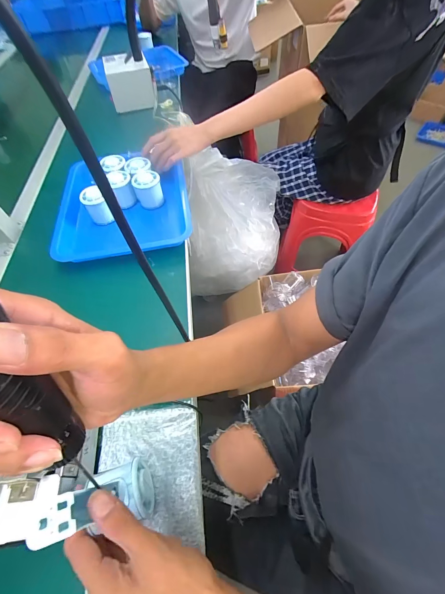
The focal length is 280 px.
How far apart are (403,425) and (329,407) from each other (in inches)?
5.22

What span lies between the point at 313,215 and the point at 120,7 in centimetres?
149.1

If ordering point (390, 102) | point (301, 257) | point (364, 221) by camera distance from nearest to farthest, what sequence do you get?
point (390, 102) → point (364, 221) → point (301, 257)

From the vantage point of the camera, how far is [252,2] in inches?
45.61

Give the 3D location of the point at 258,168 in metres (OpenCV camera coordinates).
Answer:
(0.118, -0.415, 0.906)

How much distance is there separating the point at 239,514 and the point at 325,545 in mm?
119

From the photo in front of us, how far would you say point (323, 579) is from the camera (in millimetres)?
375

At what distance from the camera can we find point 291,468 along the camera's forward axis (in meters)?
0.441

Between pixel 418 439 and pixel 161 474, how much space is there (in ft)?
0.889

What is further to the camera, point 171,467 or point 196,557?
point 171,467

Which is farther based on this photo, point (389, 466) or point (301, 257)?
point (301, 257)

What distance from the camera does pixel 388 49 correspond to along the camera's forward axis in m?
0.549

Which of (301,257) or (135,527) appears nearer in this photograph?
(135,527)

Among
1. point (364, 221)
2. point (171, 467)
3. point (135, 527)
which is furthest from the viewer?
point (364, 221)

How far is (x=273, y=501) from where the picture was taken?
0.427 metres

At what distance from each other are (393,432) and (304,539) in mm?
278

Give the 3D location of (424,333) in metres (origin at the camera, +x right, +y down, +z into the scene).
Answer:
(0.146, 0.026, 0.203)

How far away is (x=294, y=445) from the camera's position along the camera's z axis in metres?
0.454

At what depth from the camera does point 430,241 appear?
0.208 metres

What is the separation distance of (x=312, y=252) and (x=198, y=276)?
2.310 feet

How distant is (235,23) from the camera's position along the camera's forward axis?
116.6cm

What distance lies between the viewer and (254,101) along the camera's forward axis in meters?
0.572

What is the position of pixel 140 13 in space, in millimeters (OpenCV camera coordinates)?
(-370, -1281, 1268)
